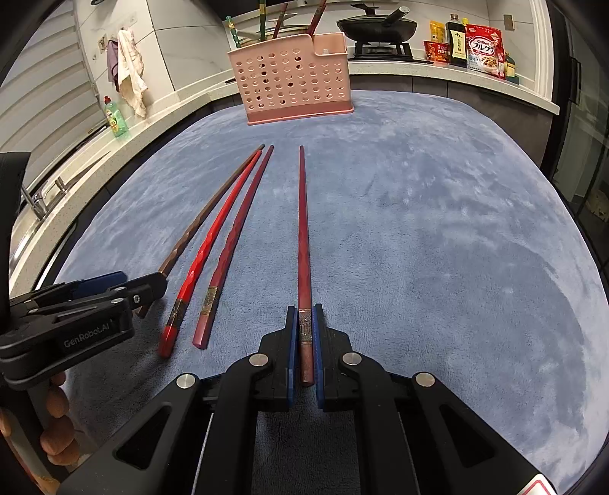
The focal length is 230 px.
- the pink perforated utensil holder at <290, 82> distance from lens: 11.4in
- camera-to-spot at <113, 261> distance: 7.3in
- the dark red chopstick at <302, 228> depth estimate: 6.5in
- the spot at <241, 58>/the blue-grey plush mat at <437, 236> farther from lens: The spot at <241, 58>
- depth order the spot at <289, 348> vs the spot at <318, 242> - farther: The spot at <318, 242>
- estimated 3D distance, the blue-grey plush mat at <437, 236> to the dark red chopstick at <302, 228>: 3.7in
